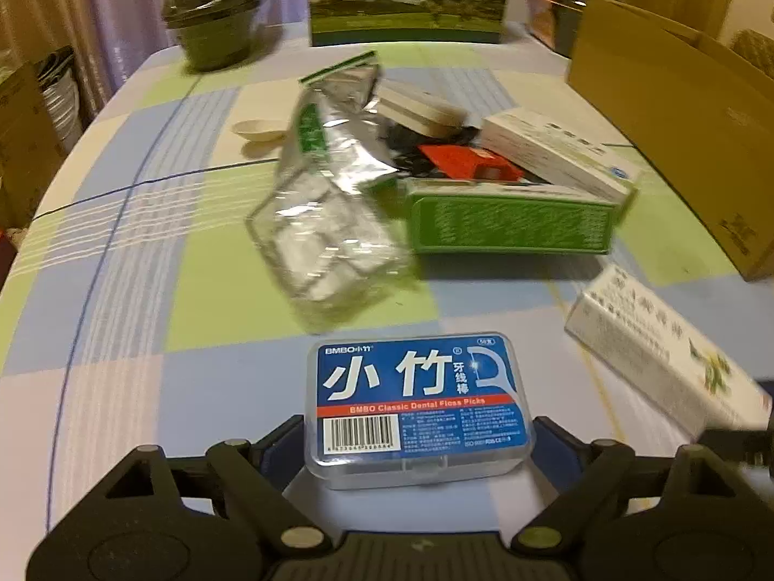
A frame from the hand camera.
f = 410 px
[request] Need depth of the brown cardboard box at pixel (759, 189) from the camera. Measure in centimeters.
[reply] ~21.1 centimeters.
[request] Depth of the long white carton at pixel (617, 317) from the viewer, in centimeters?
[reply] ~18.1 centimeters.
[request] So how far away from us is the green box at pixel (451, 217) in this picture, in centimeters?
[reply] ~19.5 centimeters.
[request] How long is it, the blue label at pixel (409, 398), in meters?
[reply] ~0.073 meters.
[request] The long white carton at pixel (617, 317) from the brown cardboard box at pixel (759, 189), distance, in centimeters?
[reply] ~18.6 centimeters.
